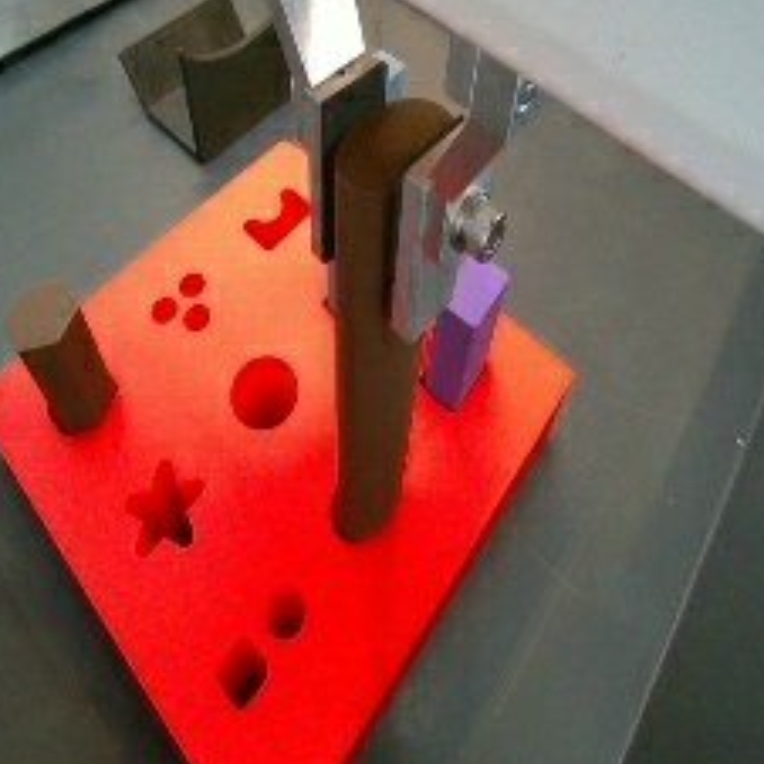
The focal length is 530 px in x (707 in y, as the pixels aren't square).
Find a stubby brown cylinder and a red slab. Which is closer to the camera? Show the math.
Stubby brown cylinder: pixel (376, 373), depth ≈ 16.2 cm
Red slab: pixel (268, 643), depth ≈ 22.2 cm
Compare the depths: 16.2 < 22.2
Answer: stubby brown cylinder
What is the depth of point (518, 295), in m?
0.38
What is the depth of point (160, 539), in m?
0.27
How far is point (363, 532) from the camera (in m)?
0.23
